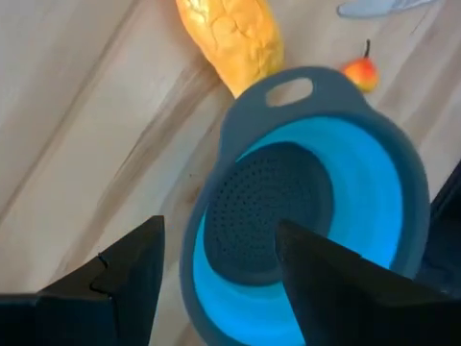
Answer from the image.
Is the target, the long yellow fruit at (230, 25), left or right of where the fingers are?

right

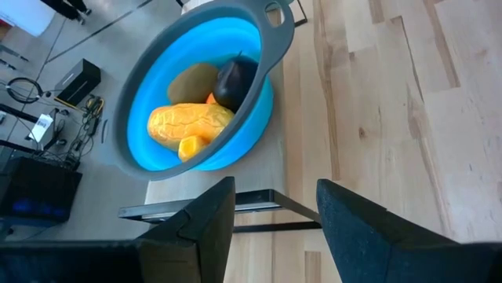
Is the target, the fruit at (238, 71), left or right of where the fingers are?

left

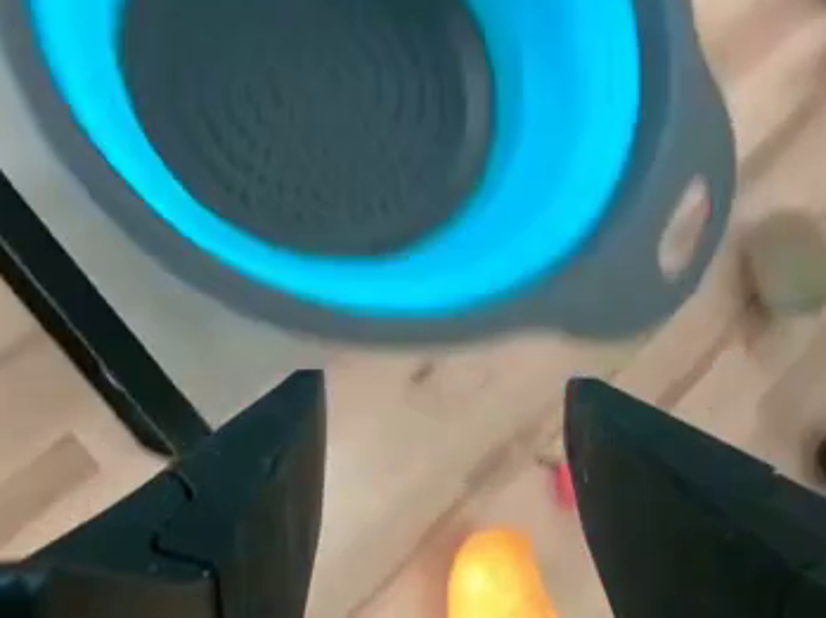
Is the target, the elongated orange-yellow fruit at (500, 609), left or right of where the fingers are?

right

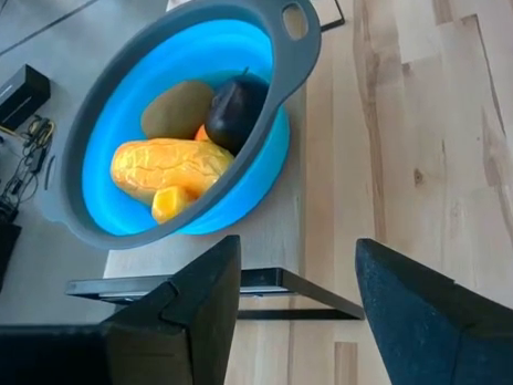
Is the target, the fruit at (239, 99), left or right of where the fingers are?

left

